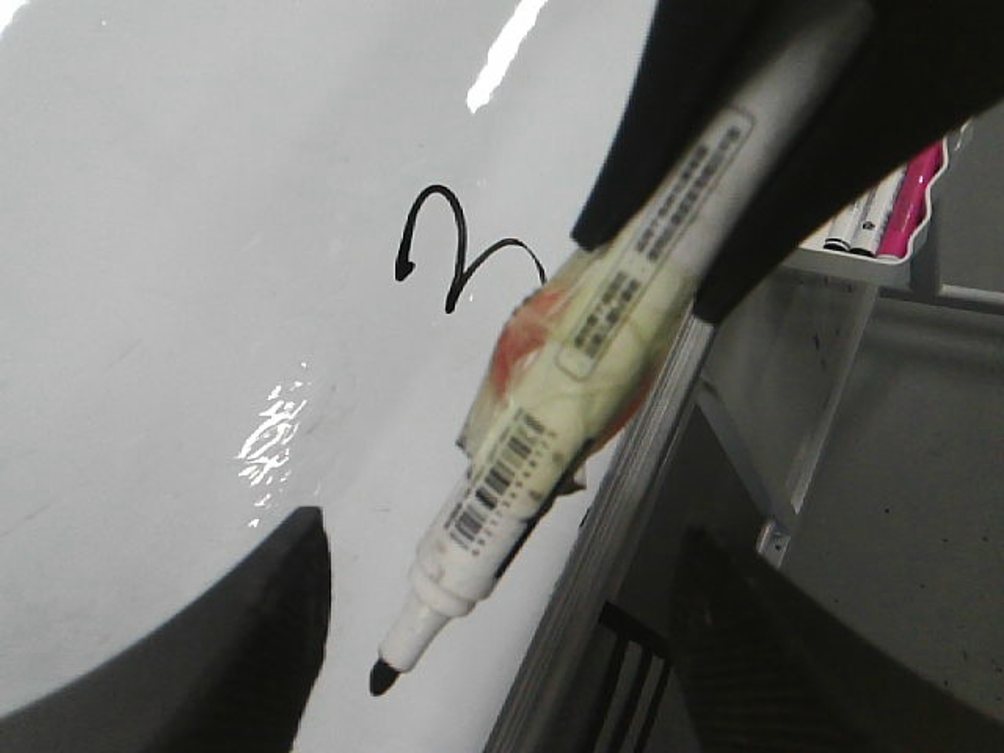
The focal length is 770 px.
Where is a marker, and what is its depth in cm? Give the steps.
Location: (584, 344)
Edges: (537, 293), (653, 370)
Span in the image = √((653 − 537)² + (370 − 293)²) = 139 px
Actual span ≈ 2.3 cm
Distance = focal length × actual span ÷ span in the image = 770 × 2.3 ÷ 139 = 12.7 cm
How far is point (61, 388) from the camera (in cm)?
24.8
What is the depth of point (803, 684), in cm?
7.3
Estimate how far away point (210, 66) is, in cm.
28.1
